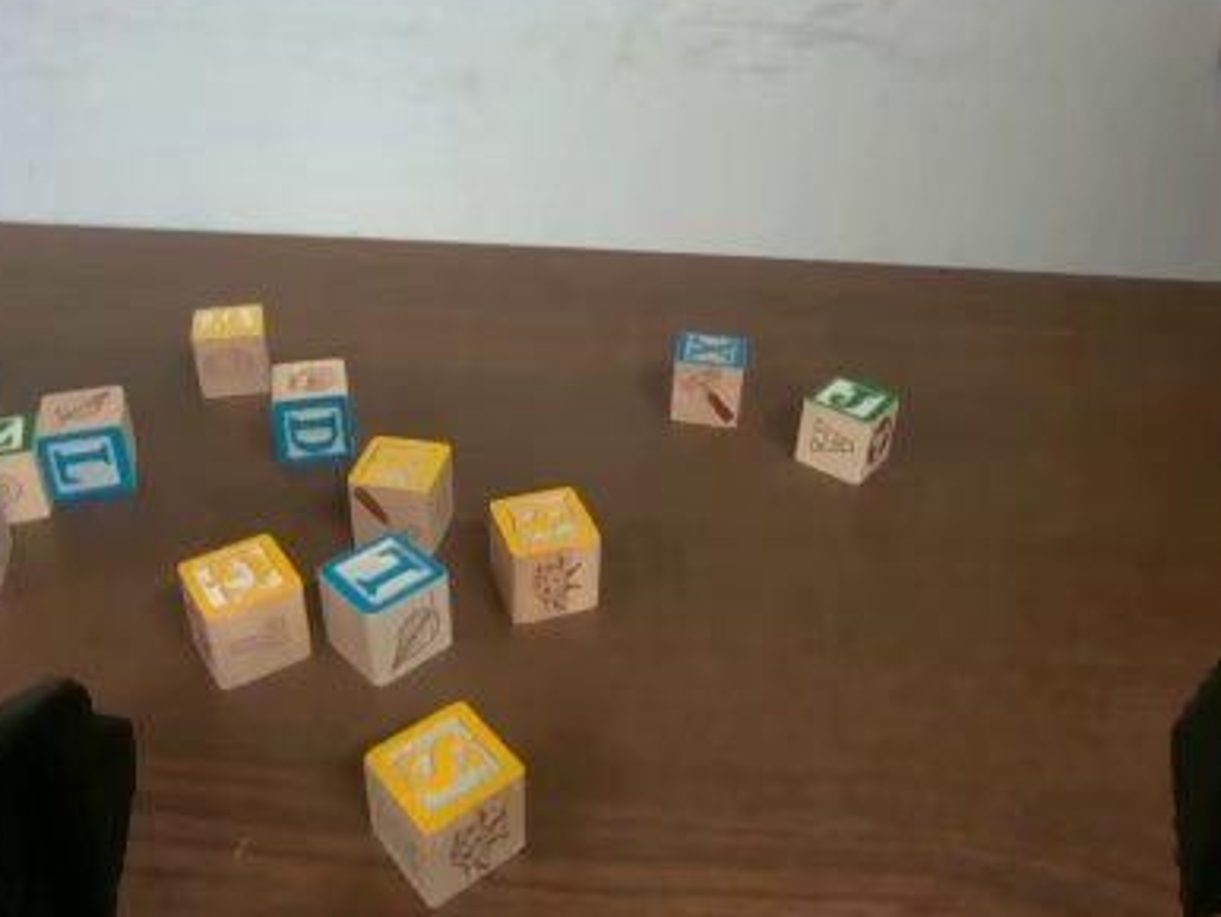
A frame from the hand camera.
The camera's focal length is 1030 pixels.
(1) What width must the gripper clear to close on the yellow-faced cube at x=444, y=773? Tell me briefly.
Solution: Width-wise, the yellow-faced cube at x=444, y=773 comes in at 1.6 in.
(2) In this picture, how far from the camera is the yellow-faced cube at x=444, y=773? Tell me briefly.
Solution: In this image, the depth of the yellow-faced cube at x=444, y=773 is roughly 10.1 in.
